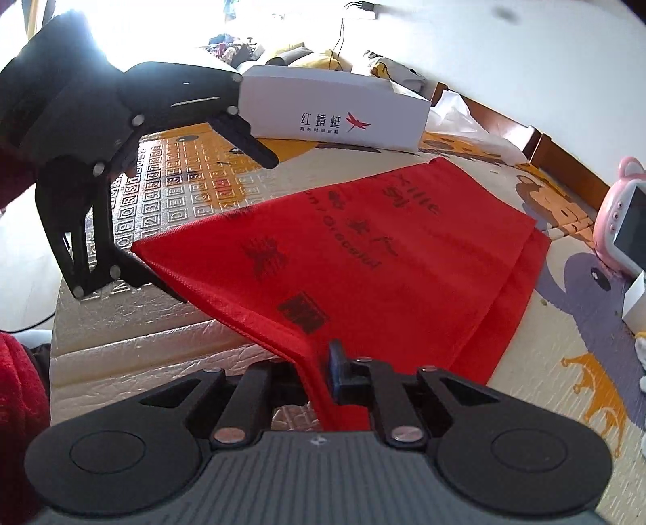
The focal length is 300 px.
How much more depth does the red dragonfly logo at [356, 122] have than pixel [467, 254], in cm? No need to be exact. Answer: 16
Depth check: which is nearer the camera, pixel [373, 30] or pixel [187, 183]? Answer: pixel [187, 183]
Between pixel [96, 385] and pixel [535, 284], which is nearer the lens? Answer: pixel [96, 385]
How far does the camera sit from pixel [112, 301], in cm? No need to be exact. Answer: 18
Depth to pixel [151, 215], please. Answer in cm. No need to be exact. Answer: 25
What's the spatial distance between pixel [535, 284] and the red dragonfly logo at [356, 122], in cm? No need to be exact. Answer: 33
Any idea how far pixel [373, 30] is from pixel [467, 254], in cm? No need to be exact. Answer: 137
